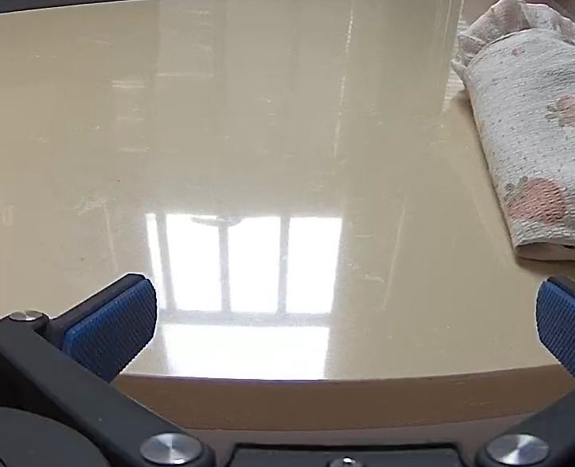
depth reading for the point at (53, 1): 62.7 cm
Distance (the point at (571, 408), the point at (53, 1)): 70.5 cm
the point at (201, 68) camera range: 50.1 cm
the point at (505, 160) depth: 35.7 cm
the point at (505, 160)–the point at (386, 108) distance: 13.2 cm
